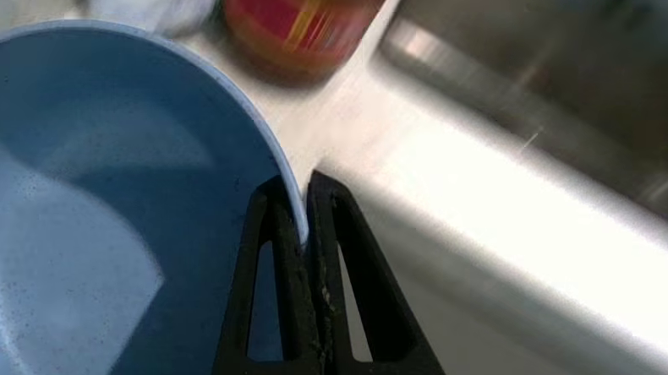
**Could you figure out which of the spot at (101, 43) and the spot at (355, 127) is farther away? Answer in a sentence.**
Of the spot at (101, 43) and the spot at (355, 127), the one farther from the camera is the spot at (355, 127).

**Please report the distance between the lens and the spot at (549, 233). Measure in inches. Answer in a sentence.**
In this image, the depth of the spot at (549, 233) is roughly 15.4 in.

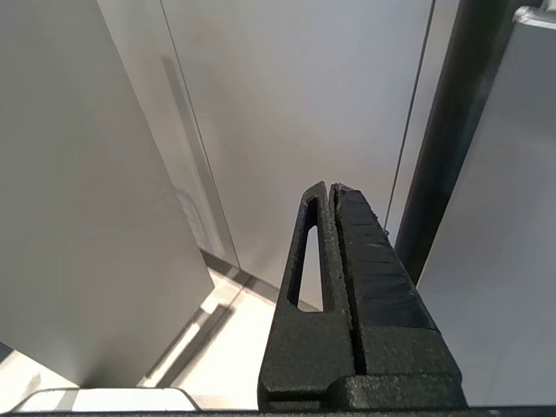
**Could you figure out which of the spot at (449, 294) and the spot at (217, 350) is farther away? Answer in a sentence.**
Of the spot at (449, 294) and the spot at (217, 350), the one farther from the camera is the spot at (217, 350).

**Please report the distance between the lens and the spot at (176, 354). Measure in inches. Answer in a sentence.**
In this image, the depth of the spot at (176, 354) is roughly 32.5 in.

